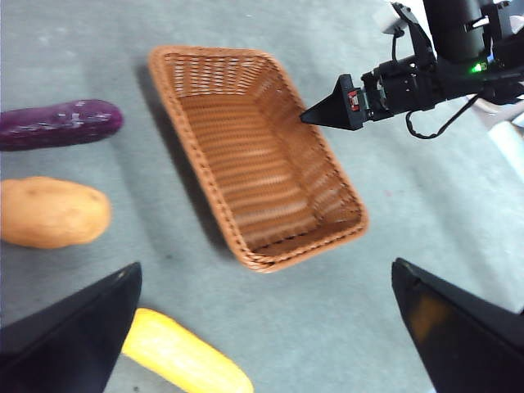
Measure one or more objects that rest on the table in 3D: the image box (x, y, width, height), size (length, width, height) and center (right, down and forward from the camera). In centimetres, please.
1. brown wicker basket: [149, 46, 219, 227], [29.7, 19.9, 6.5], [-1.1, -5.1, 46.9] cm

